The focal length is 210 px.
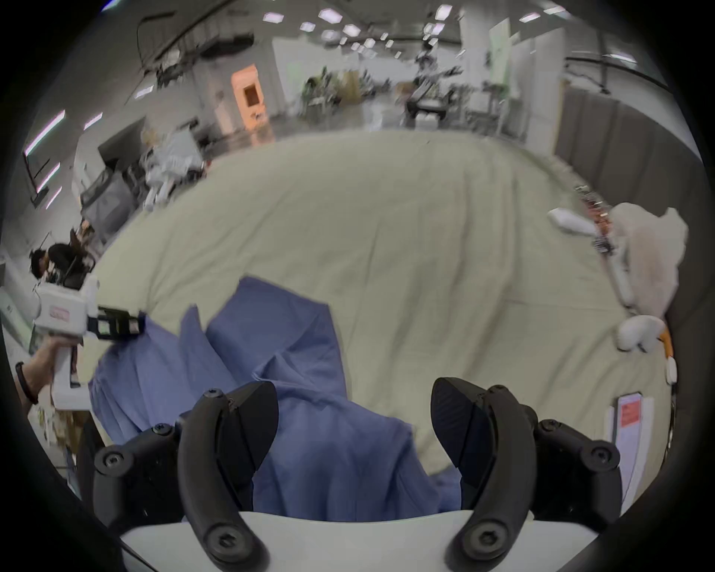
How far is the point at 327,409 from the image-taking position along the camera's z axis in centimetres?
15.1

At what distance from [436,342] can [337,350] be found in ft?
0.297

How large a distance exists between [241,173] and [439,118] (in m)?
3.425

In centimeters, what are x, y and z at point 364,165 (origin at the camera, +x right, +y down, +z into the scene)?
(1.4, -27.8, 43.9)

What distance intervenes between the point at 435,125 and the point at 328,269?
3.247 metres

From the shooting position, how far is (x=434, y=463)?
4.71 inches

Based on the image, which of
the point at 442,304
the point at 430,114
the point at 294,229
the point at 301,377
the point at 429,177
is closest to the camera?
the point at 301,377

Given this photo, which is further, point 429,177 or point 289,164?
point 289,164

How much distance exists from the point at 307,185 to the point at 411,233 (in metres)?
0.263

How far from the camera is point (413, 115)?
8.741 feet

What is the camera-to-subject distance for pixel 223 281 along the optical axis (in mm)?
262

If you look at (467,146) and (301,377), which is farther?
(467,146)

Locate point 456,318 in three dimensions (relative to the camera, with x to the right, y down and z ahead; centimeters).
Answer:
(9.7, 3.1, 19.3)

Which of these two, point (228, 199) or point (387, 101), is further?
point (387, 101)

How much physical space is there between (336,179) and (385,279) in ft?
0.938

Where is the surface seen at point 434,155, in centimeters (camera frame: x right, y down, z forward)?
(19.5, -33.4, 45.4)

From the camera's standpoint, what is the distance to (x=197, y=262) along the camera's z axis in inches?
11.77

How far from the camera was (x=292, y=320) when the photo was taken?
20.7 centimetres

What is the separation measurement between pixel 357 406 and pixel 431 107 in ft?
12.833

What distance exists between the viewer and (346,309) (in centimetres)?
21.5

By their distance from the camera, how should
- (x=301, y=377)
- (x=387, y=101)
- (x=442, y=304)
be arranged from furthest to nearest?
(x=387, y=101), (x=442, y=304), (x=301, y=377)

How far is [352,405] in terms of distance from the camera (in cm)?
15.1

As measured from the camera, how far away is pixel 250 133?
4.394 m
